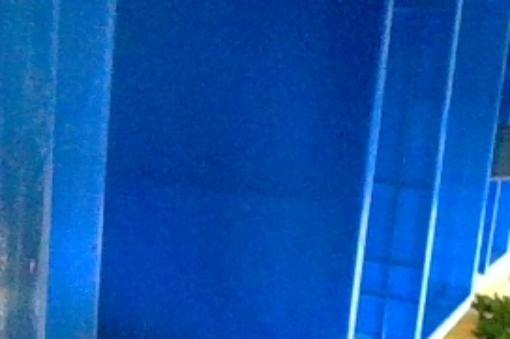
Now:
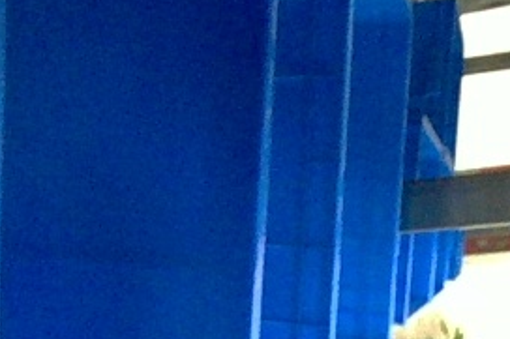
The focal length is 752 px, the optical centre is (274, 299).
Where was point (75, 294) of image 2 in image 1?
[179, 223]
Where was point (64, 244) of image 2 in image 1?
[170, 171]
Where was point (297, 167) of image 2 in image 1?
[398, 104]
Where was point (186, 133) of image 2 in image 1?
[299, 62]
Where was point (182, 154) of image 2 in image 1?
[294, 83]
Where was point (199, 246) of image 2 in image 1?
[306, 179]
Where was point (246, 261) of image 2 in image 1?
[353, 196]
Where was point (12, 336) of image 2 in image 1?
[114, 261]
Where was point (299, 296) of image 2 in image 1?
[392, 238]
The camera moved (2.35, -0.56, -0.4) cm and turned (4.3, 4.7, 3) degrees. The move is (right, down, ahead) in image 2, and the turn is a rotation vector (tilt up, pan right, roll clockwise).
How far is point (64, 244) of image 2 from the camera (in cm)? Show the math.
Same point in image 1: (170, 171)
Lens distortion: small
Without the rotation = (170, 171) rotated by (-4.3, -4.7, -3) degrees = (102, 234)
Shift in x = 102 − 64 = 38 px
Pixels from centre = 102 − 274 = -172 px
Depth = (focal length × move right − pixels from centre × move ahead) / shift = (752 × 2.35 − (-172) × (-0.4)) / 38 = (1767.2 − 68.8) / 38 = 1698.4 / 38 = 44.7 cm
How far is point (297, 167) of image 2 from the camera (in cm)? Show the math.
Same point in image 1: (398, 104)
Lens distortion: small
Without the rotation = (398, 104) rotated by (-4.3, -4.7, -3) degrees = (325, 160)
Shift in x = 325 − 297 = 28 px
Pixels from centre = 325 − 274 = 51 px
Depth = (focal length × move right − pixels from centre × move ahead) / shift = (752 × 2.35 − 51 × (-0.4)) / 28 = (1767.2 − (-20.4)) / 28 = 1787.6 / 28 = 63.8 cm
